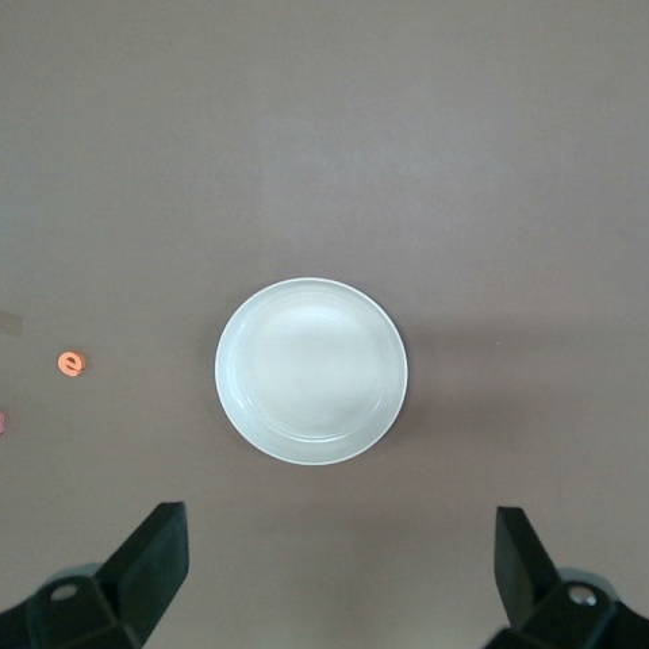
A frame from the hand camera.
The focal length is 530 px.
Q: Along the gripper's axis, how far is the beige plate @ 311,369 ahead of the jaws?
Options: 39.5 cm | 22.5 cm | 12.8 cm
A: 39.5 cm
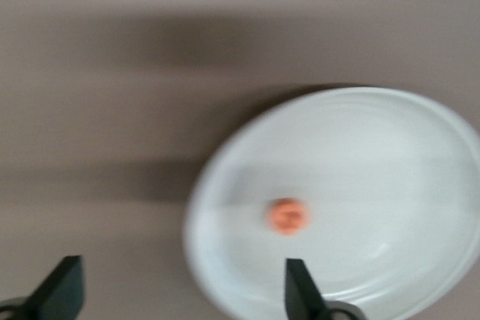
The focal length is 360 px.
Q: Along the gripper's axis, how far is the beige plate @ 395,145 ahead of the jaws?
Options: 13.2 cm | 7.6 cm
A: 7.6 cm
